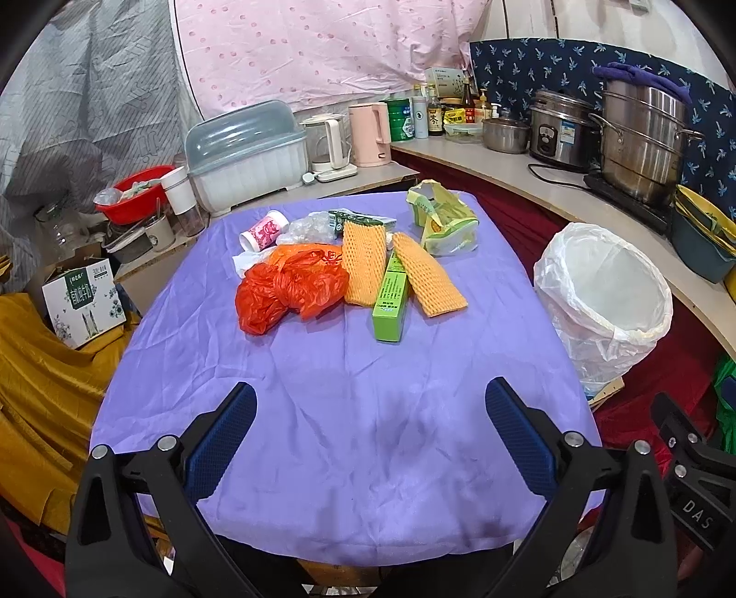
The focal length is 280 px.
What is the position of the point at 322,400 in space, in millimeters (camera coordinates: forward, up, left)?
(281, -107, 49)

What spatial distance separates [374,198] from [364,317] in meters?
0.381

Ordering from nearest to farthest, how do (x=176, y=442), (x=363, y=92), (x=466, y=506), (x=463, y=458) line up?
(x=176, y=442) < (x=466, y=506) < (x=463, y=458) < (x=363, y=92)

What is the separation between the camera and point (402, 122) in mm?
973

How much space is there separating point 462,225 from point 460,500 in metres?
0.356

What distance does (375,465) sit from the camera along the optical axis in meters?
0.227

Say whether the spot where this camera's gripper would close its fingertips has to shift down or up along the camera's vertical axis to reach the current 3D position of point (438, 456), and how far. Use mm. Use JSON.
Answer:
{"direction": "down", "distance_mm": 111}

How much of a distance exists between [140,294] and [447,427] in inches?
36.78

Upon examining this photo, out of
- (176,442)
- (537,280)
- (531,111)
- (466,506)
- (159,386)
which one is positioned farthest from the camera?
(531,111)

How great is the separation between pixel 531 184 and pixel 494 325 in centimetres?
48.5

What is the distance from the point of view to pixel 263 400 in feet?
0.929

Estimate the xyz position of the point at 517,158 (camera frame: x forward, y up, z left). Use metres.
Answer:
(0.781, 0.477, -0.502)

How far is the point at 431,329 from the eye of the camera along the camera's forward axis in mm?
341

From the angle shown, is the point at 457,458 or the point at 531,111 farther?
the point at 531,111

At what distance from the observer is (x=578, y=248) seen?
0.423m

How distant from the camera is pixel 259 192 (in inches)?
31.85

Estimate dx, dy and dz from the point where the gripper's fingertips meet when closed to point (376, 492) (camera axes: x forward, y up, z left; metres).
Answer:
(0.077, -0.136, -0.007)

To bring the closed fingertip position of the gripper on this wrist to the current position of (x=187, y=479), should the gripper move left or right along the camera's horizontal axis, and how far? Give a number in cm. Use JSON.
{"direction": "left", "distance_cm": 5.1}

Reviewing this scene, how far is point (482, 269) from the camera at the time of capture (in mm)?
418

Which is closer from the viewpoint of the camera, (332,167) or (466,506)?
(466,506)

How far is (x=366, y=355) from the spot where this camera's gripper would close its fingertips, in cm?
19.2

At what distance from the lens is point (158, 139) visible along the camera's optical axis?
67.6cm

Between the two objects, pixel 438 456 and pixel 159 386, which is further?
pixel 159 386

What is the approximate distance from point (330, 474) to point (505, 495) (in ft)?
0.534

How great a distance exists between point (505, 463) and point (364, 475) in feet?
0.436

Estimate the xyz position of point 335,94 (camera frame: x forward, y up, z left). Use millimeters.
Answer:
(895, 800, 134)

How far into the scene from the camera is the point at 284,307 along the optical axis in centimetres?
35.2
